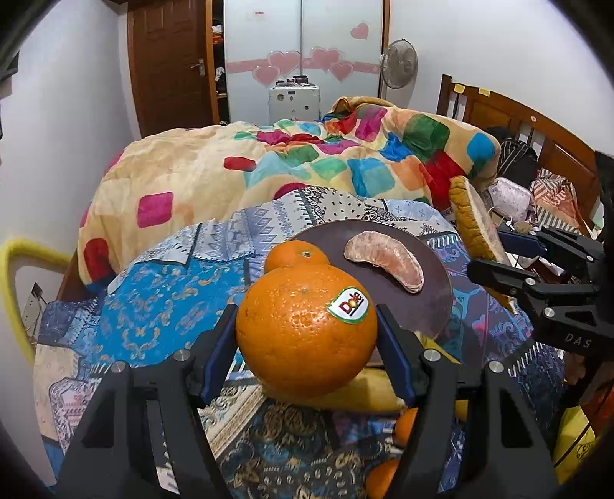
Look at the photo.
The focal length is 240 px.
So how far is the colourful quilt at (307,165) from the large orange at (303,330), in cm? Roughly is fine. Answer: 54
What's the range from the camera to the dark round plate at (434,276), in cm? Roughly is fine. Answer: 24
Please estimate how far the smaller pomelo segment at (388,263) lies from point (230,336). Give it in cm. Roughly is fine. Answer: 20
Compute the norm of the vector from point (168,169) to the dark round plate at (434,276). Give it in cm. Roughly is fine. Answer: 62
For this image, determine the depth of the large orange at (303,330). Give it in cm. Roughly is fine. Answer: 8
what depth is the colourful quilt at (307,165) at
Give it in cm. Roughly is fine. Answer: 56
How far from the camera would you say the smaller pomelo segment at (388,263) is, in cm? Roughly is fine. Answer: 25
